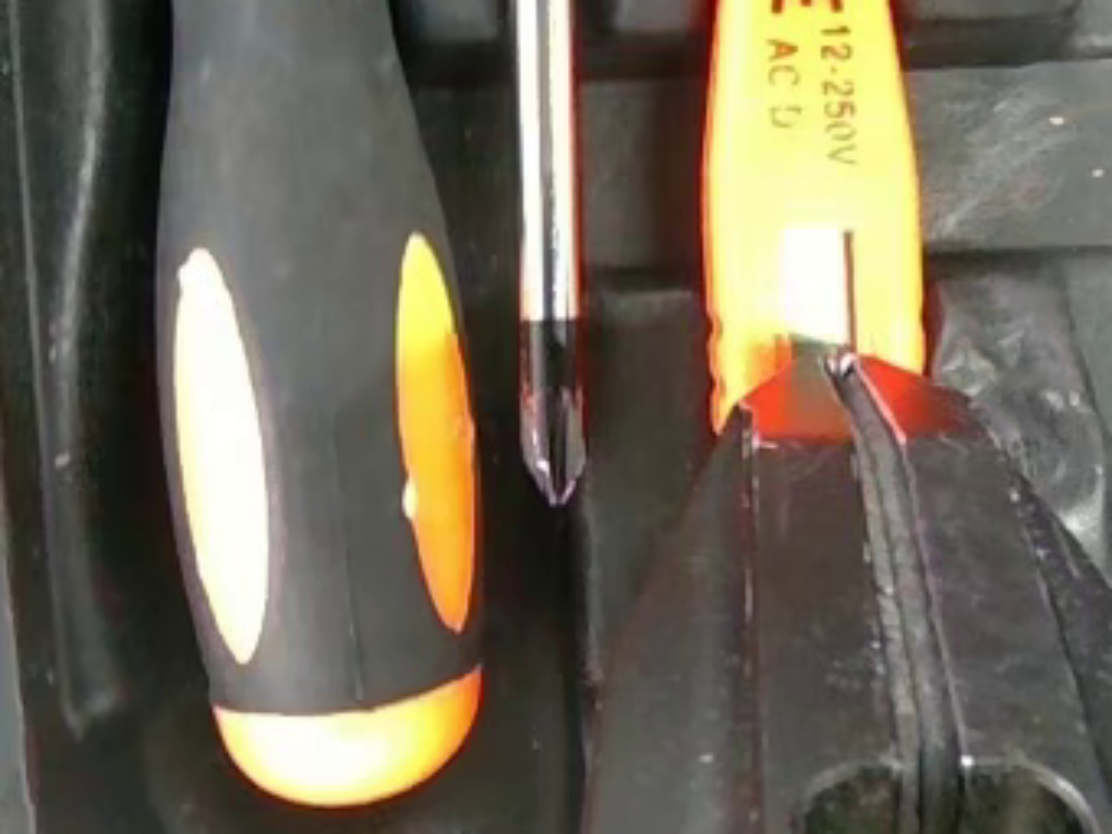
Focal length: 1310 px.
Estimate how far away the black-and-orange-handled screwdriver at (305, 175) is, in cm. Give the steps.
Physical size ~ 1.9 cm
Endpoints: (161, 188), (425, 166)
Apparent size = sqrt((425 - 161)**2 + (188 - 166)**2) = 265 px
Depth = focal length * physical size / apparent size = 1310 * 1.9 / 265 = 9.4 cm
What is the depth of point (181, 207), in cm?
9.6
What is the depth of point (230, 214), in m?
0.09
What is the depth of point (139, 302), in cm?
10.1
